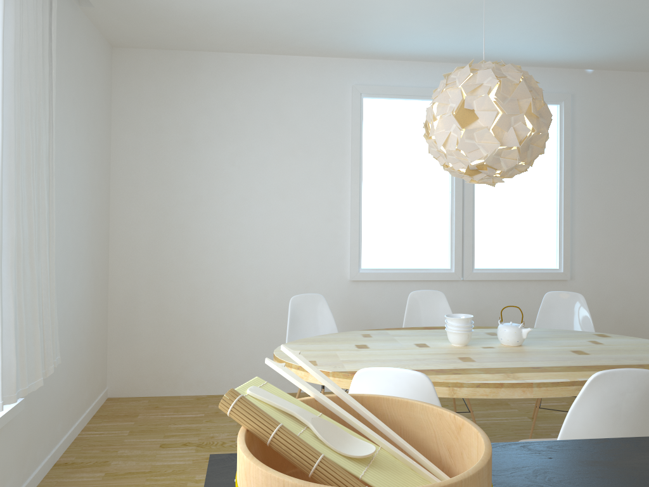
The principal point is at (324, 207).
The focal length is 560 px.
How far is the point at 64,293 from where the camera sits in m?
3.32

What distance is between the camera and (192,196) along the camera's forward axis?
441 cm

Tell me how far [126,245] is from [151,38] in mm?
1570

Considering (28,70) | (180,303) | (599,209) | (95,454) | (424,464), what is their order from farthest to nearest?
(599,209) > (180,303) > (95,454) > (28,70) > (424,464)

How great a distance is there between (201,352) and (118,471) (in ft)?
4.48

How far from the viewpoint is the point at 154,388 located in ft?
14.3

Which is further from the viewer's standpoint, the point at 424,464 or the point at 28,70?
the point at 28,70

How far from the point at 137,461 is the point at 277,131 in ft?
8.31

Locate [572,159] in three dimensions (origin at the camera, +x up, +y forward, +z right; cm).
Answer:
(42, 481, 213)

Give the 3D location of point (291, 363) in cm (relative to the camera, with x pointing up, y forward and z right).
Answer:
(-72, 262, -15)

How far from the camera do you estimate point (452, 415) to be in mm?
932

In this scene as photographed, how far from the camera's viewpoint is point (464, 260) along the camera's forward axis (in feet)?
15.2

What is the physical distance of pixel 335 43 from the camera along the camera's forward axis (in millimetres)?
4186

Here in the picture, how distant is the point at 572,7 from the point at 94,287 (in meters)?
3.64

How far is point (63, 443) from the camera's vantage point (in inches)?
130

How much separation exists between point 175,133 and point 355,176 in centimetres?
146

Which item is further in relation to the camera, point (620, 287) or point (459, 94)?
point (620, 287)

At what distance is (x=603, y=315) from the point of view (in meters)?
4.82

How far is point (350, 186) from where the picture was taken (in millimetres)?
4562

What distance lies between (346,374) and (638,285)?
357 centimetres

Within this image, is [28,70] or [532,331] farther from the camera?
[532,331]

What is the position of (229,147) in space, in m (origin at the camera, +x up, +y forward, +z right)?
(0.48, 4.45, -0.75)

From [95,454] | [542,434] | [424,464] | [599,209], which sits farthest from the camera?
[599,209]
